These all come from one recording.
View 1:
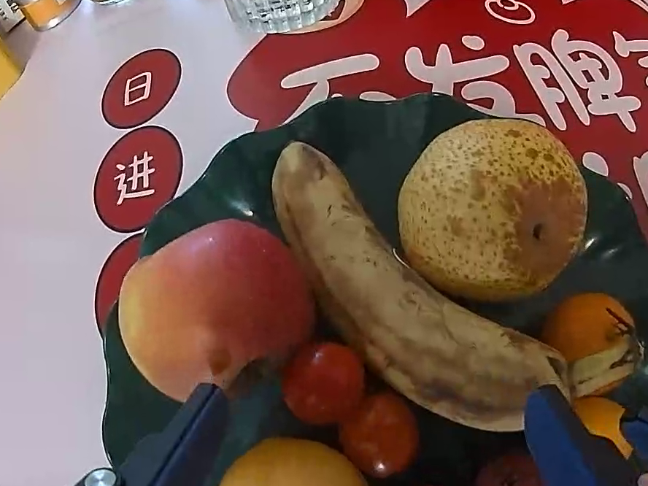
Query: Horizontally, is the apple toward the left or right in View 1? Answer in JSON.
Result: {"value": "left"}
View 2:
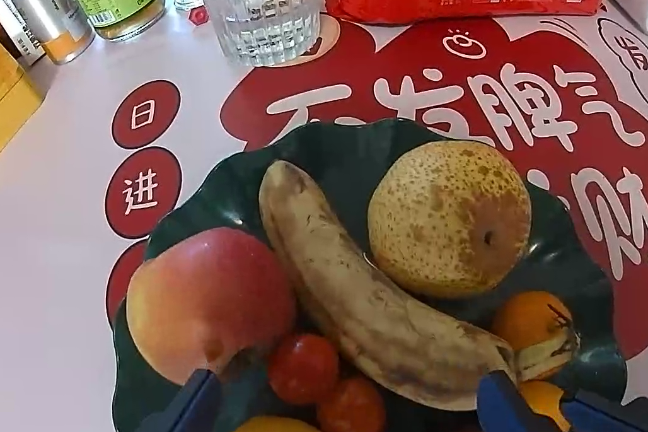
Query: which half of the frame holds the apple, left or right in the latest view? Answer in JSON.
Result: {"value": "left"}
